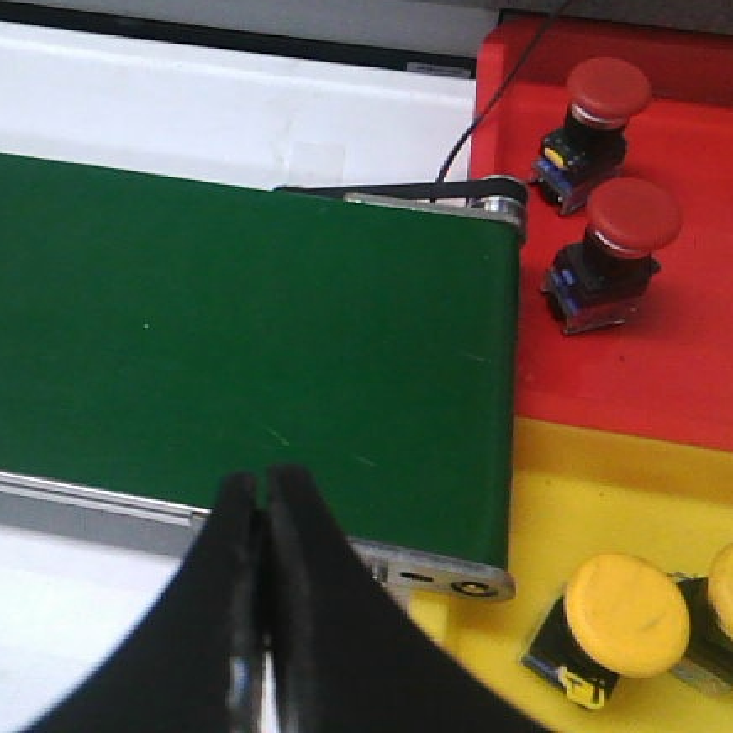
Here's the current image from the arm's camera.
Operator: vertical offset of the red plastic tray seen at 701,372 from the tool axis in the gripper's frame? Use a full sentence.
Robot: The TCP, moving up or down in the gripper's own frame to center on the red plastic tray seen at 701,372, needs to go 0.094 meters down.
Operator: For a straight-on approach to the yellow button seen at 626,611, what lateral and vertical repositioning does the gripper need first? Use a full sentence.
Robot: To center the yellow button seen at 626,611 on the tool axis, the gripper moves 0.113 meters to the right and 0.111 meters down.
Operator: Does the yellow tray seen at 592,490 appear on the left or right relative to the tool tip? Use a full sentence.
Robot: From the hand's current position, the yellow tray seen at 592,490 is to the right.
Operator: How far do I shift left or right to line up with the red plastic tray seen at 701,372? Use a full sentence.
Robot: Seen from the wrist camera, the red plastic tray seen at 701,372 is offset from the fingertips by 0.204 meters to the right.
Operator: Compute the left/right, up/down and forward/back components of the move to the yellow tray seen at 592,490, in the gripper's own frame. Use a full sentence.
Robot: In the tool frame, the offset from the fingertips to the yellow tray seen at 592,490 is 0.142 meters to the right, 0.130 meters down and 0.216 meters forward.
